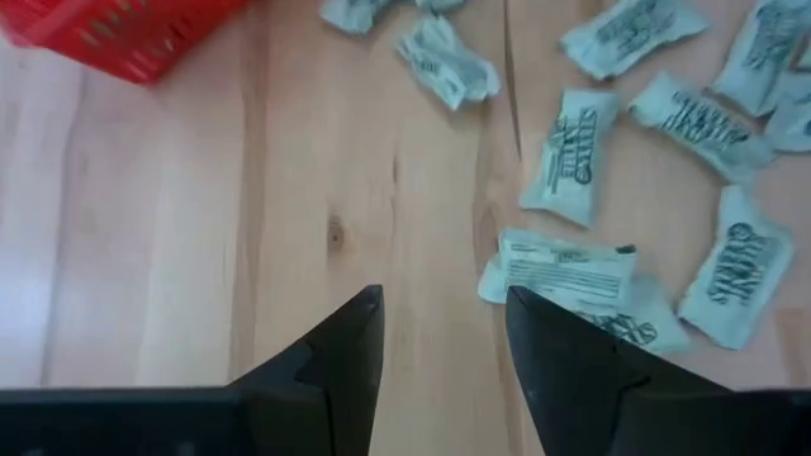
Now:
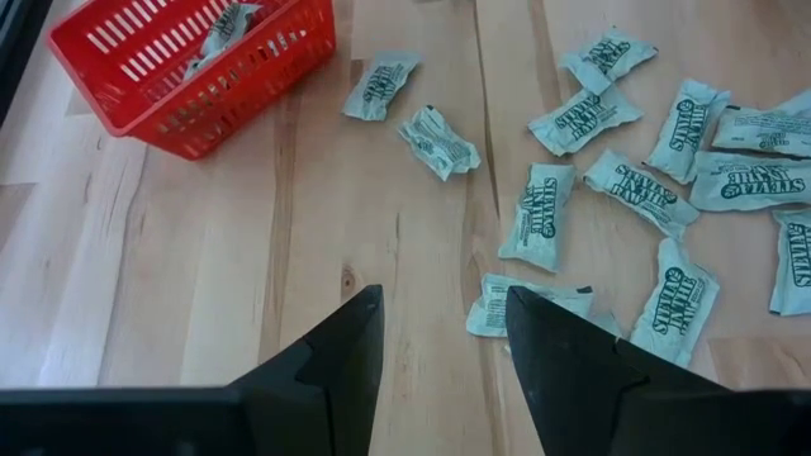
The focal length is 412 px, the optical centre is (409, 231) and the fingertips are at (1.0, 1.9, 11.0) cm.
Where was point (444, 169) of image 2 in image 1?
[454, 96]
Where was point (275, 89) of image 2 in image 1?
out of view
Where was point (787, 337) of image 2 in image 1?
out of view
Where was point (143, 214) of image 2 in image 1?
[86, 150]
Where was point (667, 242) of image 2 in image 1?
[732, 191]
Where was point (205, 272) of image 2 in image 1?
[164, 221]
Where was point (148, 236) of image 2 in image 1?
[93, 176]
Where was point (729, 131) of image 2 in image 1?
out of view
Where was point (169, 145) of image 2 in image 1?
[102, 62]
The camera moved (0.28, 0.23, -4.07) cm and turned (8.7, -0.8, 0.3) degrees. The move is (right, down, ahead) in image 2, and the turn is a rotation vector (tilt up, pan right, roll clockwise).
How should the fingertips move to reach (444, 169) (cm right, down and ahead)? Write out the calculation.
In image 1: (454, 96)
Lens distortion: small
Without the rotation = (454, 96) rotated by (-8.7, 0.8, -0.3) degrees = (458, 162)
Shift in x = 458 − 444 = 14 px
Pixels from centre = 458 − 409 = 49 px
Depth = (focal length × move right − pixels from centre × move ahead) / shift = (412 × 0.28 − 49 × (-4.07)) / 14 = (115.36 − (-199.43)) / 14 = 314.79 / 14 = 22.5 cm
Right of the camera = (x − centre x) × depth / focal length = (444 − 409) × 22.5 / 412 = 1.9 cm
Down from the camera = (y − centre y) × depth / focal length = (169 − 231) × 22.5 / 412 = -3.4 cm
Offset = (right, down, depth) − fingertips = (1.9, -3.4, 22.5) − (1.0, 1.9, 11.0) = (0.9, -5.3, 11.5) cm
Between the fingers? no
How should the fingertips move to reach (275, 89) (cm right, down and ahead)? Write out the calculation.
In image 1: out of view, so can't triangulate
Depth ≈ 26.5 cm
Right of the camera ≈ -8.7 cm
Down from the camera ≈ -9.3 cm
Offset = (right, down, depth) − fingertips = (-8.7, -9.3, 26.5) − (1.0, 1.9, 11.0) = (-9.7, -11.2, 15.5) cm
Between the fingers? no
